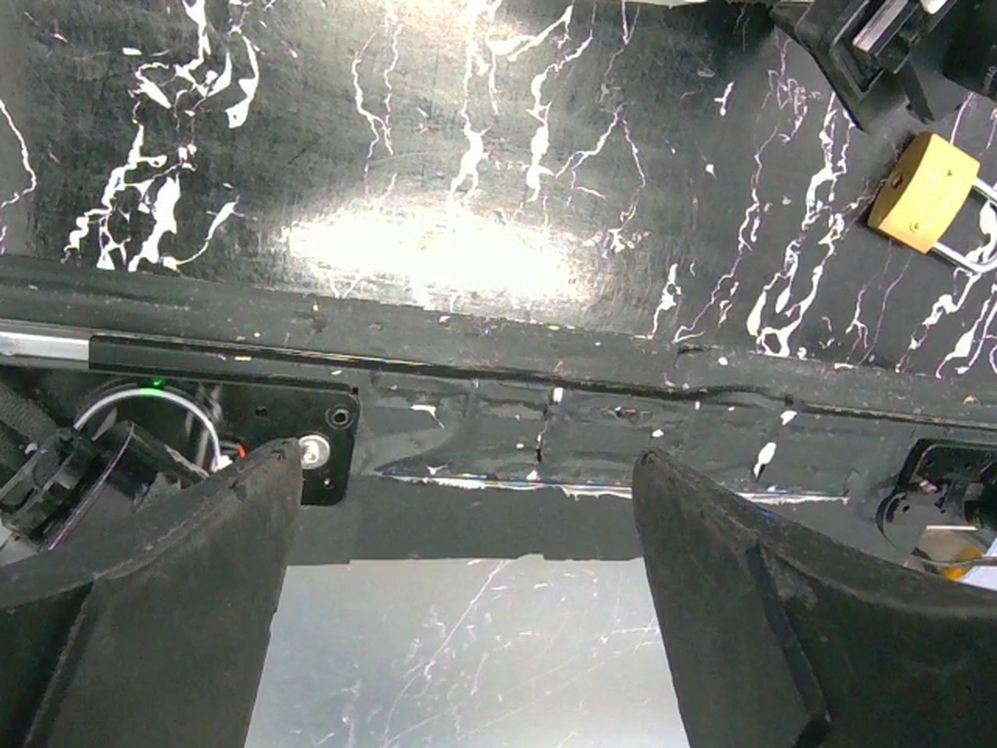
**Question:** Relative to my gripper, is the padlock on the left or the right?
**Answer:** Right.

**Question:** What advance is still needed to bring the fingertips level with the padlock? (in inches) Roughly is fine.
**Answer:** 10 in.

